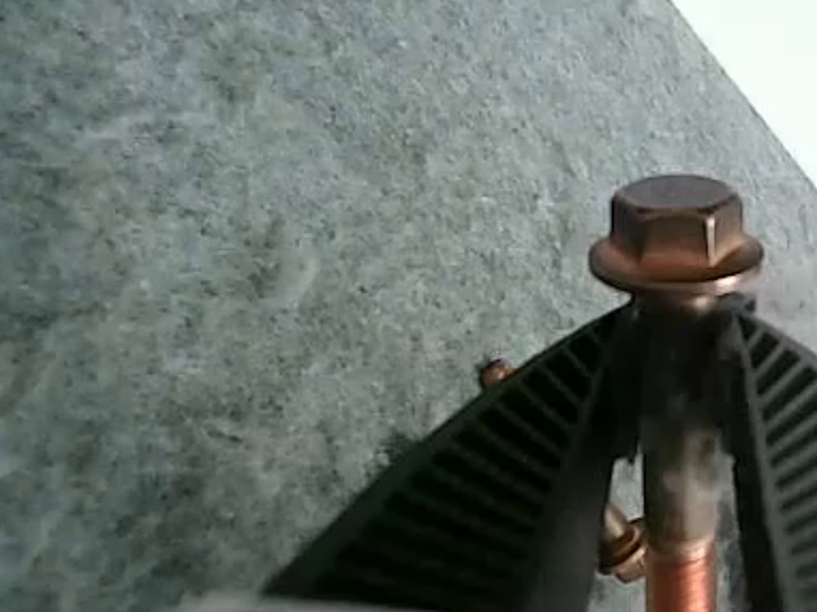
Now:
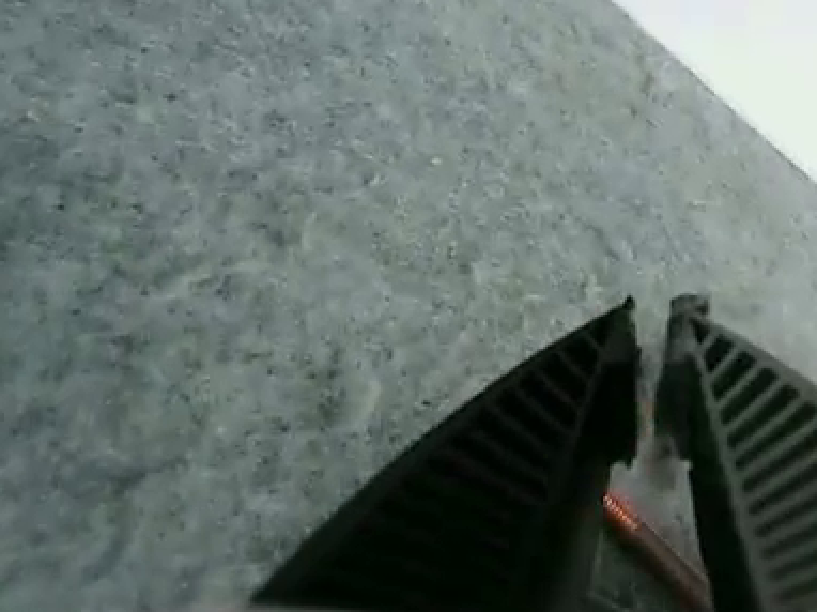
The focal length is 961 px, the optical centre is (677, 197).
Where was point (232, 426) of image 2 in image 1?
[156, 282]
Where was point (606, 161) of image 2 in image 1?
[575, 75]
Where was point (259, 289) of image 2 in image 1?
[203, 144]
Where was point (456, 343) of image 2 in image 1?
[401, 233]
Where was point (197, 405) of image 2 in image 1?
[122, 254]
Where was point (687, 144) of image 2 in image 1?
[657, 73]
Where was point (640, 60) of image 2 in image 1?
out of view
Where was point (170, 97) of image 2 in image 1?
out of view
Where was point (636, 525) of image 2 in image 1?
hidden
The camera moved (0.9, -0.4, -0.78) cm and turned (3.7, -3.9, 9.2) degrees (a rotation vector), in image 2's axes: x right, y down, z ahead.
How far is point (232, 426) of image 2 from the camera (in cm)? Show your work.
Match in image 1: (156, 282)
Lens distortion: small
With the camera's turn undone = (156, 282) rotated by (-3.7, 3.9, -9.2) degrees = (257, 416)
Parallax in x = 257 - 232 = 25 px
Pixels from centre = 257 - 677 = -420 px
Depth = (focal length * move right - pixels from centre * move ahead) / parallax = (961 * 0.9 - (-420) * (-0.78)) / 25 = (864.9 - 327.6) / 25 = 537.3 / 25 = 21.5 cm
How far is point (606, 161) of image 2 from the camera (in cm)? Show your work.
Match in image 1: (575, 75)
Lens distortion: small
With the camera's turn undone = (575, 75) rotated by (-3.7, 3.9, -9.2) degrees = (628, 150)
Parallax in x = 628 - 606 = 22 px
Pixels from centre = 628 - 677 = -49 px
Depth = (focal length * move right - pixels from centre * move ahead) / parallax = (961 * 0.9 - (-49) * (-0.78)) / 22 = (864.9 - 38.22) / 22 = 826.68 / 22 = 37.6 cm
